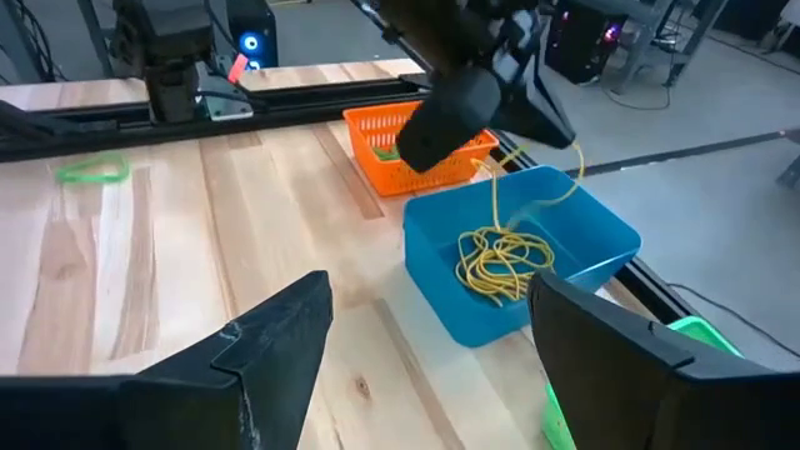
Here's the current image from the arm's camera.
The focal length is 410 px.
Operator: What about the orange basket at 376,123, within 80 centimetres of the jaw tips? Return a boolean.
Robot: true
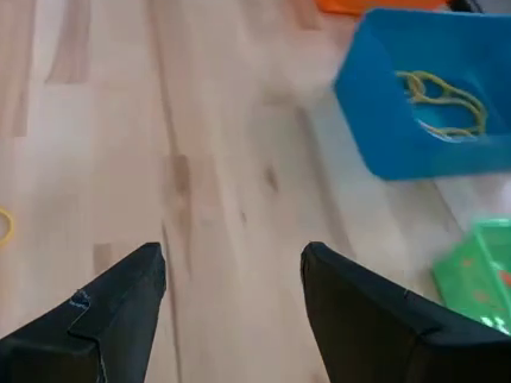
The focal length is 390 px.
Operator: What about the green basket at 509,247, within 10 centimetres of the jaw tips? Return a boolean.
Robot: false
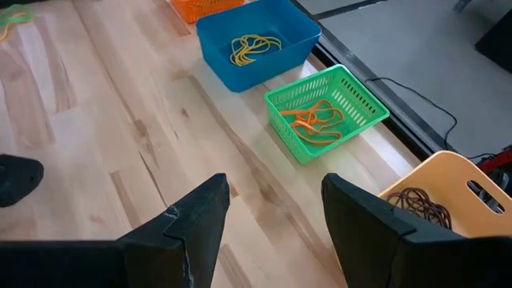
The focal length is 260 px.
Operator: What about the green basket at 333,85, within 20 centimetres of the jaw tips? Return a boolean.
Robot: false
